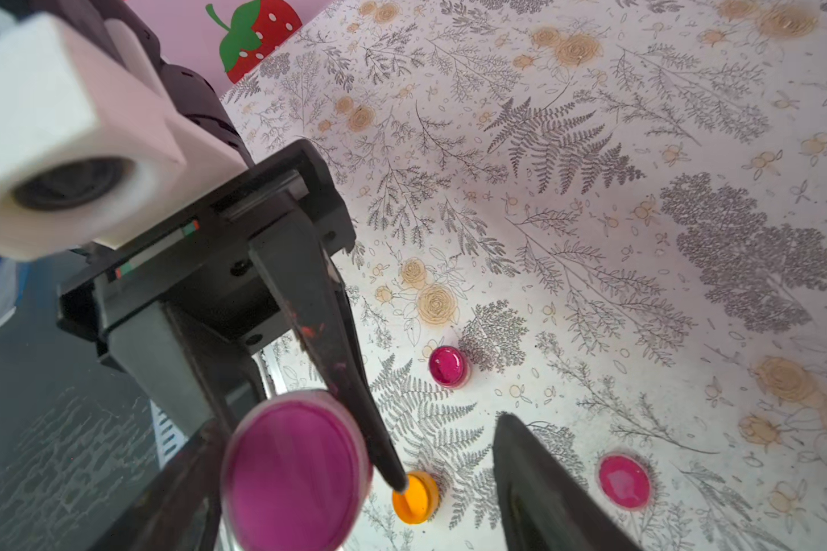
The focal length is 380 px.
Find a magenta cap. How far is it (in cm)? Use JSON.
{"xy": [450, 367], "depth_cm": 33.3}
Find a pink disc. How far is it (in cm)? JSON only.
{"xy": [624, 478], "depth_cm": 27.4}
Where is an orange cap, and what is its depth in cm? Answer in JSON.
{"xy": [416, 504], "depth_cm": 30.5}
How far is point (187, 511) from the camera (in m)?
0.068
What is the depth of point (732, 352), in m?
0.286
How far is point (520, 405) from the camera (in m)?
0.325
